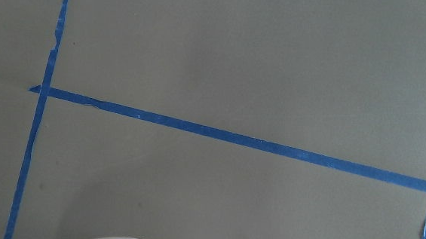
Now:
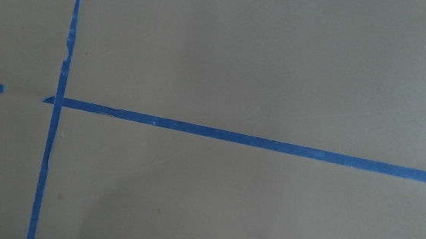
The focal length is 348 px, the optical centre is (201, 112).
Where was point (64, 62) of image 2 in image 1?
[51, 51]
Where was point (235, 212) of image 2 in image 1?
[216, 209]
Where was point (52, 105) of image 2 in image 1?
[38, 95]
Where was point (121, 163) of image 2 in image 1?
[104, 156]
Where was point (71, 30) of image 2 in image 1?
[59, 19]
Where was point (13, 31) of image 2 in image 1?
[2, 18]
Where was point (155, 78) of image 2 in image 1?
[142, 71]
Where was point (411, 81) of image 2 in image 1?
[398, 85]
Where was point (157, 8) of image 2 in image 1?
[146, 1]
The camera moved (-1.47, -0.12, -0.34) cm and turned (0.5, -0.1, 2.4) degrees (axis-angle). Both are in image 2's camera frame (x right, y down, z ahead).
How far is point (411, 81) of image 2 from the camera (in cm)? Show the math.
Same point in image 1: (398, 85)
Lens distortion: small
With the camera's turn undone = (398, 85) rotated by (-0.5, 0.1, -2.4) degrees = (397, 80)
Shift in x = 397 − 411 = -14 px
Pixels from centre = 397 − 201 = 196 px
Depth = (focal length × move right − pixels from centre × move ahead) / shift = (348 × (-1.47) − 196 × (-0.34)) / (-14) = (-511.56 − (-66.64)) / (-14) = -444.92 / (-14) = 31.8 cm
